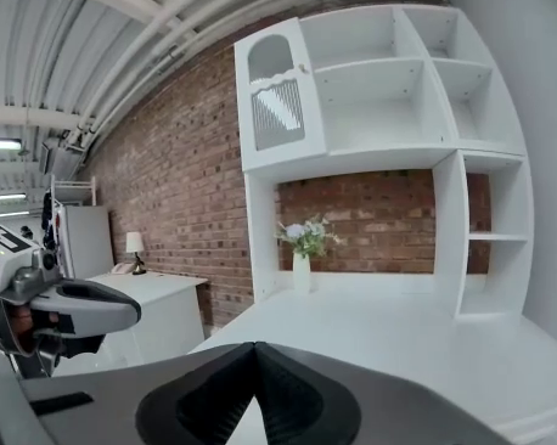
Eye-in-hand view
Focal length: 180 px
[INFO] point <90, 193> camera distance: 203.6 centimeters
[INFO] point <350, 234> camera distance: 85.3 centimeters
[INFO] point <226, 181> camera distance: 111.3 centimeters
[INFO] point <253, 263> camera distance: 69.0 centimeters
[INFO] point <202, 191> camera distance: 118.7 centimeters
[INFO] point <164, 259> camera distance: 135.7 centimeters
